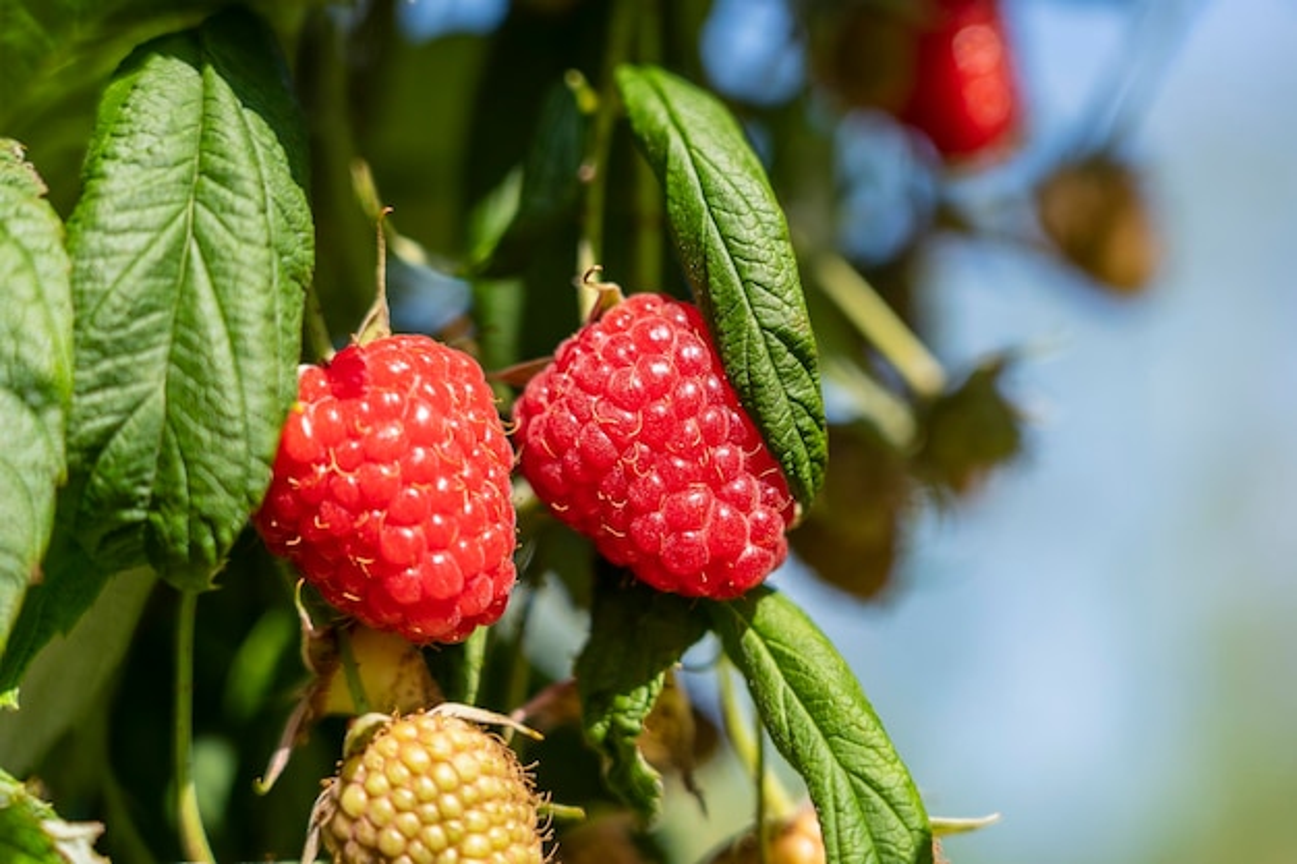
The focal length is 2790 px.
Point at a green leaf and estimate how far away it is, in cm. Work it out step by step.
Pixel: (734, 262)
Endpoints: (655, 67), (817, 490)
Span in pixels = √((817 - 655)² + (490 - 67)²) = 453 px
Physical span ≈ 3.5 cm
Distance from the camera = focal length × physical span / span in pixels = 2790 × 3.5 / 453 = 21.6 cm
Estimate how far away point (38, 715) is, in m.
0.236
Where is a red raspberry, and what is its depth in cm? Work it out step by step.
Pixel: (396, 490)
Endpoints: (365, 344), (429, 641)
Span in pixels = √((429 - 365)² + (641 - 344)²) = 304 px
Physical span ≈ 2.3 cm
Distance from the camera = focal length × physical span / span in pixels = 2790 × 2.3 / 304 = 21.1 cm
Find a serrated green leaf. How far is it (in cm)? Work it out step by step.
Pixel: (185, 299)
Endpoints: (160, 572), (218, 17)
Span in pixels = √((218 - 160)² + (572 - 17)²) = 558 px
Physical span ≈ 4.1 cm
Distance from the camera = focal length × physical span / span in pixels = 2790 × 4.1 / 558 = 20.5 cm
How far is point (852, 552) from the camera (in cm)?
32.0
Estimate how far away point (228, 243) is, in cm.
20.8
